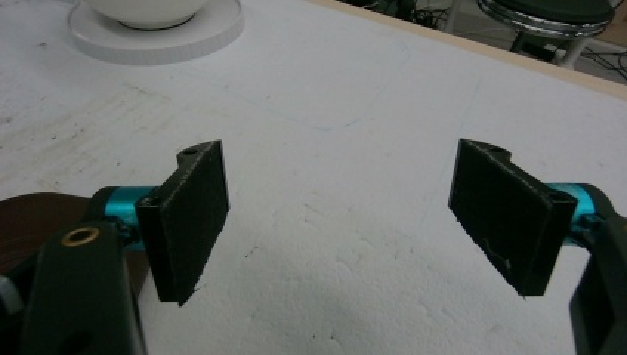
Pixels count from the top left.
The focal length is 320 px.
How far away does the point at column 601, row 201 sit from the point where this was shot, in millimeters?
About 79 millimeters.
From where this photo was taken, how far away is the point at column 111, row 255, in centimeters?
Around 6.1 centimeters.
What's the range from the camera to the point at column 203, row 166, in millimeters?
Approximately 93 millimeters.
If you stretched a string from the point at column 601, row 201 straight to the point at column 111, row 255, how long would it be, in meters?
Estimated: 0.111 meters.
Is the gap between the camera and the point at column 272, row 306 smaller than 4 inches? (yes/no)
no
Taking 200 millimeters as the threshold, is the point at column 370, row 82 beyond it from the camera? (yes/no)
yes
